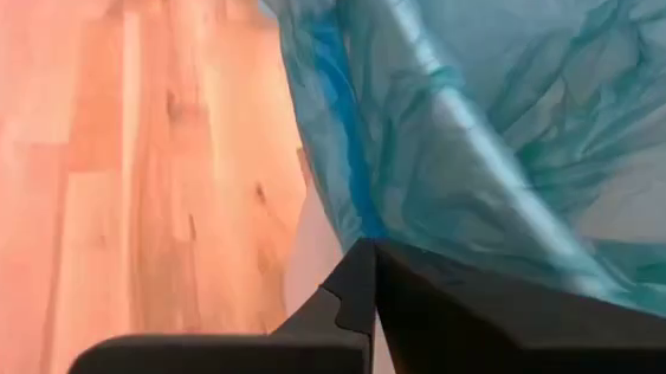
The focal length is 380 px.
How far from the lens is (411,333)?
0.239ft

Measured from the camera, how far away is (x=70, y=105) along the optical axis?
394 millimetres

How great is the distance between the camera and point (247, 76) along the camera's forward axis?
1.599 feet

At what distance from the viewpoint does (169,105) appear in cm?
42.8

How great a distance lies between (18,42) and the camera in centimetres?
42.0

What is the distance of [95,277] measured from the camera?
31.2 centimetres

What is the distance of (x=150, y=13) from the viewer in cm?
50.2

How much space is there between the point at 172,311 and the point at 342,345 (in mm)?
321

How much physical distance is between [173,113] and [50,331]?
23.9cm

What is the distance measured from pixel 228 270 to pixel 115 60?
0.289 meters

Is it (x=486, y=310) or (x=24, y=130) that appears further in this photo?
(x=24, y=130)

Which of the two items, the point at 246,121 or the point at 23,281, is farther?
the point at 246,121

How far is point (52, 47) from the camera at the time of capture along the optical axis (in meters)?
0.428

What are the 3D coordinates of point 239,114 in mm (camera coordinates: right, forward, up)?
(-109, 450, 85)

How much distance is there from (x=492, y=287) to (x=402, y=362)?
26mm

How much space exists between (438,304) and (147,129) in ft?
1.338

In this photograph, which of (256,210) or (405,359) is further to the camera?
(256,210)

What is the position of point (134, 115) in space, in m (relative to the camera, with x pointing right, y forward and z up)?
(-0.212, 0.409, 0.076)

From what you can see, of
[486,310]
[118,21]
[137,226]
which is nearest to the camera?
[486,310]

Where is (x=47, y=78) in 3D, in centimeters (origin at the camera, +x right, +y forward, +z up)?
(-30.3, 40.4, 11.5)

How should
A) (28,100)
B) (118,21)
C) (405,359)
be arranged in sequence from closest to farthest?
1. (405,359)
2. (28,100)
3. (118,21)

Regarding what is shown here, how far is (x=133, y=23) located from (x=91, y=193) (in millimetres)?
255

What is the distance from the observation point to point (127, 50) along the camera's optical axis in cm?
45.7
